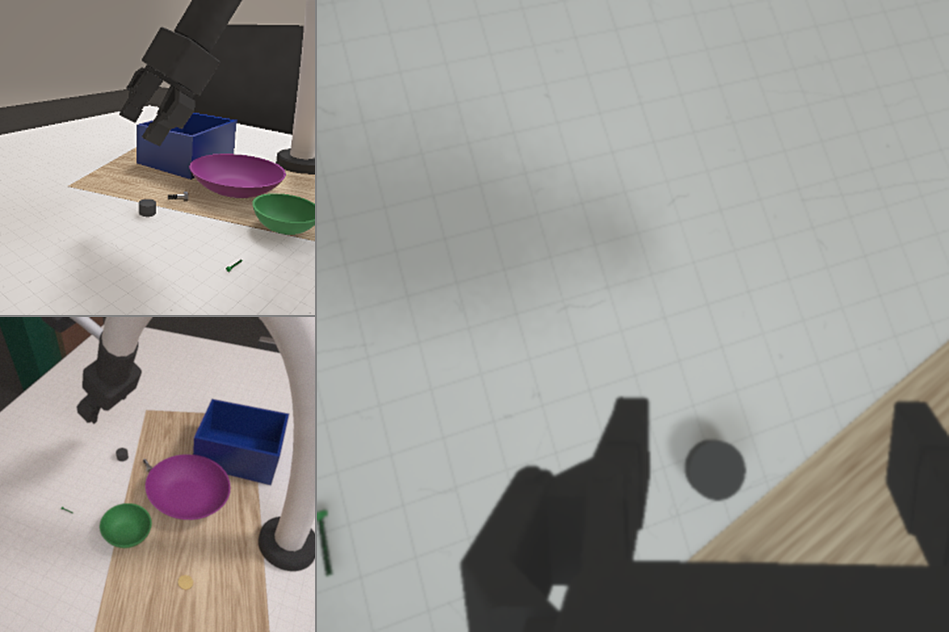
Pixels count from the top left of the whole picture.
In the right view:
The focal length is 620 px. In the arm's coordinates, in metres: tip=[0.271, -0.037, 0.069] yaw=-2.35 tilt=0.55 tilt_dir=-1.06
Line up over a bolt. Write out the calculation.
Bolt: at (323, 540)
Where the gripper would land: (695, 427)
Gap right in the picture ≈ -0.147 m
Gap up in the picture ≈ -0.045 m
Picture right, in the arm's axes = (cos(yaw), sin(yaw)) = (cos(-2.35), sin(-2.35)) = (-0.703, -0.711)
Picture up, in the arm's axes = (-sin(yaw), cos(yaw)) = (0.711, -0.703)
Move = gap right * picture right + gap up * picture up = -0.147 * (-0.703, -0.711) + (-0.045) * (0.711, -0.703) = (0.071, 0.136) m
Target = tip + move = (0.271, -0.037) + (0.071, 0.136) = (0.342, 0.099) m
Distance to move = sqrt(0.071^2 + 0.136^2) = 0.153 m
Lined up to begin with (within 0.02 m)? 0.153 >= 0.02, so no
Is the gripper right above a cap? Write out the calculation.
Cap: at (716, 468)
Where the gripper would land: (695, 427)
Gap right in the picture ≈ 0.006 m
Gap up in the picture ≈ -0.016 m
Picture right, in the arm's axes = (cos(yaw), sin(yaw)) = (cos(-2.35), sin(-2.35)) = (-0.703, -0.711)
Picture up, in the arm's axes = (-sin(yaw), cos(yaw)) = (0.711, -0.703)
Move = gap right * picture right + gap up * picture up = 0.006 * (-0.703, -0.711) + (-0.016) * (0.711, -0.703) = (-0.016, 0.007) m
Target = tip + move = (0.271, -0.037) + (-0.016, 0.007) = (0.255, -0.030) m
Distance to move = sqrt((-0.016)^2 + 0.007^2) = 0.017 m
Lined up (within 0.02 m)? 0.017 < 0.02, so yes
